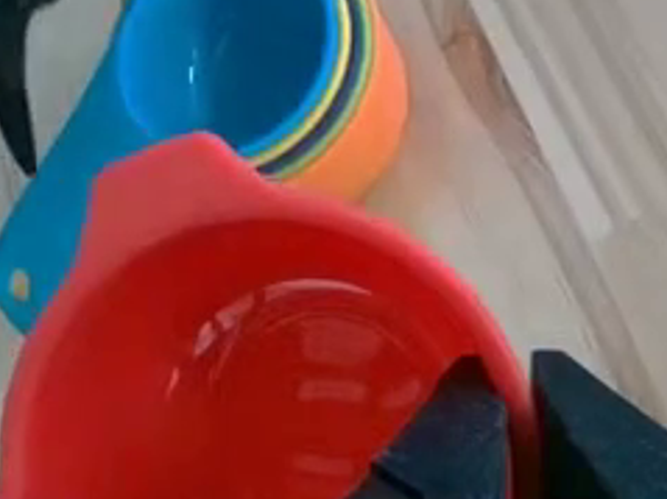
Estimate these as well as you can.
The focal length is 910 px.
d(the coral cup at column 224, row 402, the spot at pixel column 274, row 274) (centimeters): 2
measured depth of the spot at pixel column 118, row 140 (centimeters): 26
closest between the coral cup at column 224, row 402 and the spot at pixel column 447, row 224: coral cup at column 224, row 402
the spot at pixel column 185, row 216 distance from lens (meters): 0.10
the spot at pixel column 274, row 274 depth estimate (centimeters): 12
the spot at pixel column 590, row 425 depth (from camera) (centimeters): 8
